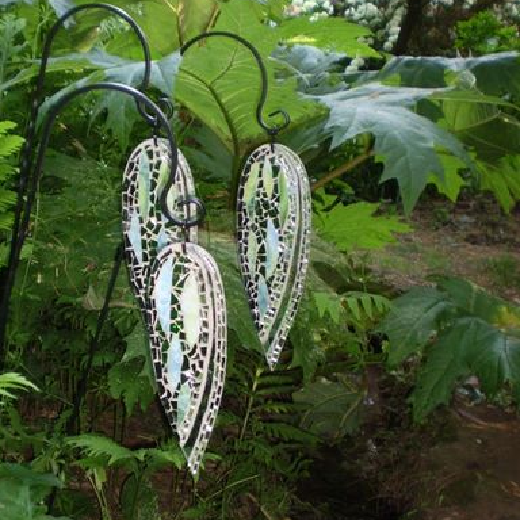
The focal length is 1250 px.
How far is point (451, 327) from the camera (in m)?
3.21
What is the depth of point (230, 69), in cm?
232.1
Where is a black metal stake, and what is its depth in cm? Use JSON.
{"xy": [25, 218], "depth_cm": 199.0}
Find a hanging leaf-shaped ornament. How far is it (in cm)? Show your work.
Location: (187, 343)
Endpoints: (182, 243), (195, 473)
Apparent size = √((195 − 182)² + (473 − 243)²) = 230 px
Real size ≈ 33.1 cm
Depth = focal length × real size ÷ apparent size = 1250 × 33.1 ÷ 230 = 179.9 cm
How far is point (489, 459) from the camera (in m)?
3.79
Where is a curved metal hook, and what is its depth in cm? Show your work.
Location: (61, 25)
Endpoints: (41, 61), (140, 29)
Apparent size = √((140 − 41)² + (61 − 29)²) = 104 px
Real size ≈ 16.9 cm
Depth = focal length × real size ÷ apparent size = 1250 × 16.9 ÷ 104 = 203.1 cm
